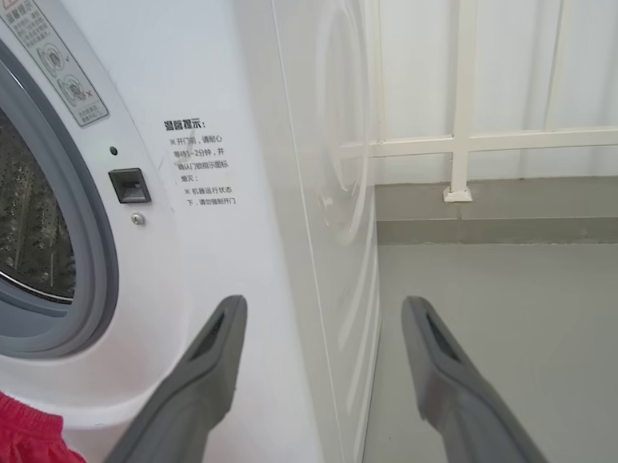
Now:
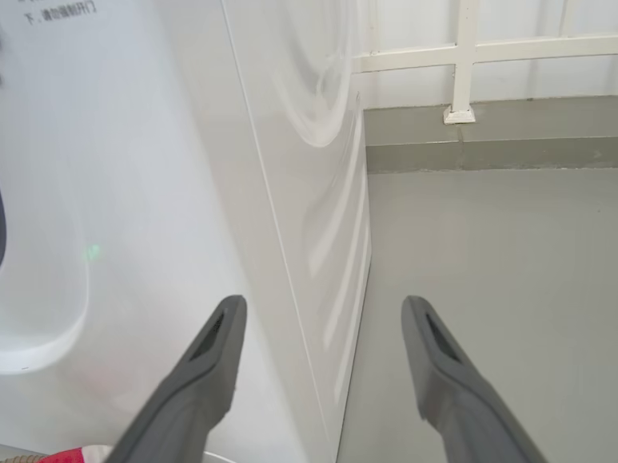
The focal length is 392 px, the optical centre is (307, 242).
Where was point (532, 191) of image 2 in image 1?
[526, 265]
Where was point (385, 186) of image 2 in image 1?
[393, 257]
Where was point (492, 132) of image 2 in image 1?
[488, 211]
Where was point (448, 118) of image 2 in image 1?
[447, 197]
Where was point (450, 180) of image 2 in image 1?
[451, 253]
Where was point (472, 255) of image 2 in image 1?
[472, 324]
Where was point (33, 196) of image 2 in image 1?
[146, 292]
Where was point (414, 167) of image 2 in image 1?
[418, 240]
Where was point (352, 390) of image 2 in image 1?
[365, 451]
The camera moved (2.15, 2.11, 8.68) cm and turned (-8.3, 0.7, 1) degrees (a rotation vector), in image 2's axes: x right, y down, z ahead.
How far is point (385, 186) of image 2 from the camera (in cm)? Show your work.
Match in image 1: (393, 257)
Lens distortion: small
Without the rotation = (393, 257) rotated by (8.3, -0.7, -1) degrees = (388, 199)
Disparity in y = 199 - 186 = 13 px
Pixels from centre = 199 - 242 = -43 px
Depth = (focal length × move down - pixels from centre × move ahead) / disparity = (392 × 2.11 - (-43) × 8.68) / 13 = (827.12 - (-373.24)) / 13 = 1200.36 / 13 = 92.3 cm
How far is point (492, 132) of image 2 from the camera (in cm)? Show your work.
Match in image 1: (488, 211)
Lens distortion: small
Without the rotation = (488, 211) rotated by (8.3, -0.7, -1) degrees = (485, 150)
Disparity in y = 150 - 132 = 18 px
Pixels from centre = 150 - 242 = -92 px
Depth = (focal length × move down - pixels from centre × move ahead) / disparity = (392 × 2.11 - (-92) × 8.68) / 18 = (827.12 - (-798.56)) / 18 = 1625.68 / 18 = 90.3 cm
